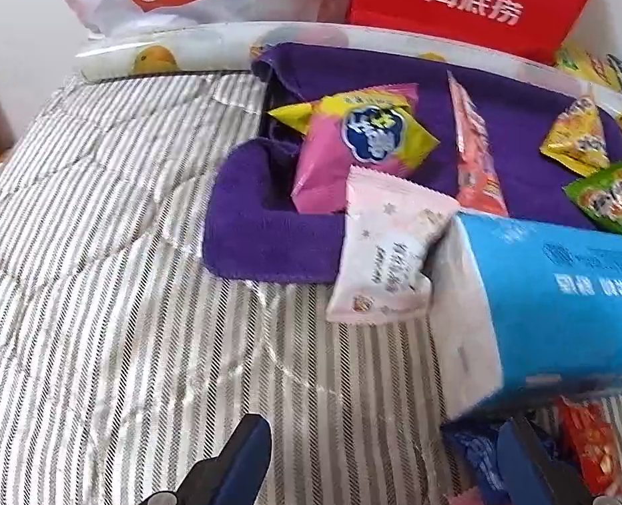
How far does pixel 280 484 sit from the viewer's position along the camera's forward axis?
6.14 inches

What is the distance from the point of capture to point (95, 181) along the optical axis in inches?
10.40

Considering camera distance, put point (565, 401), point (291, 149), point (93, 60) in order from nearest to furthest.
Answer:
point (565, 401)
point (291, 149)
point (93, 60)

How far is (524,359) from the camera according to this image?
0.452 ft

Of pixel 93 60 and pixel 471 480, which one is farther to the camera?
pixel 93 60

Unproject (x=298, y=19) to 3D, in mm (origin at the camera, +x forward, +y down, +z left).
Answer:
(356, -228, 21)

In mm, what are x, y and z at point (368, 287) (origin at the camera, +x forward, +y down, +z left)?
(190, 16, -27)

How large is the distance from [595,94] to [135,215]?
0.45 meters

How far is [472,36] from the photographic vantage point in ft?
1.19

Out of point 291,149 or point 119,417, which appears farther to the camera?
point 291,149

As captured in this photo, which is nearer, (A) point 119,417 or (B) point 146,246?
(A) point 119,417

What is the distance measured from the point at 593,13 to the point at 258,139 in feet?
1.71

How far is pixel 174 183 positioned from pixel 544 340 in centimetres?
23.7

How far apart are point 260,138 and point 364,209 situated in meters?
0.08

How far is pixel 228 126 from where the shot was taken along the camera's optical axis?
306mm

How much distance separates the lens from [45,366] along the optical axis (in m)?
0.18

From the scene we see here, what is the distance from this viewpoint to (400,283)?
18.6 cm

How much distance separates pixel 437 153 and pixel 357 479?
9.20 inches

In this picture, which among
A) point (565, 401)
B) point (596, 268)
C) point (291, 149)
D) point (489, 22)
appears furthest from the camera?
point (489, 22)

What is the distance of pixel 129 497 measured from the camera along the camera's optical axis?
0.15 metres

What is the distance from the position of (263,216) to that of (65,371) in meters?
0.13

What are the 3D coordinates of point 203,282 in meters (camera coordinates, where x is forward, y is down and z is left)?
(0.218, 0.015, 0.058)

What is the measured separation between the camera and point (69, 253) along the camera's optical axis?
0.23 meters
